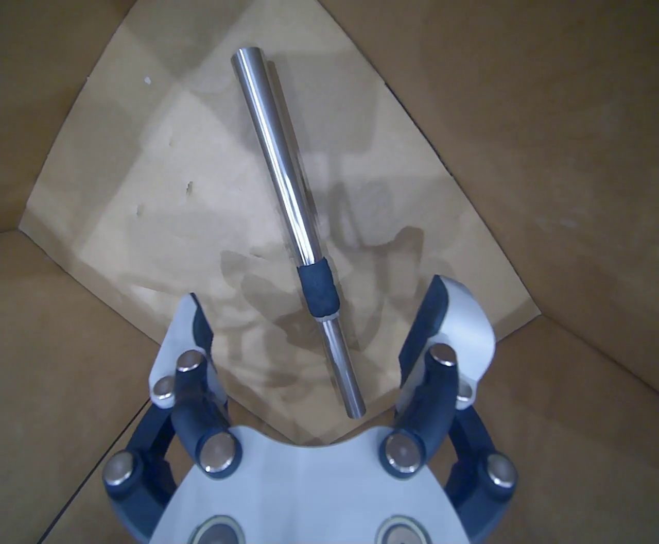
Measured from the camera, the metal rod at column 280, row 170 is 12.3 cm away.
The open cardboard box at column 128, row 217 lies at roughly 14.8 cm from the camera.
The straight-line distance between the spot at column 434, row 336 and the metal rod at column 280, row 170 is 10.1 cm.
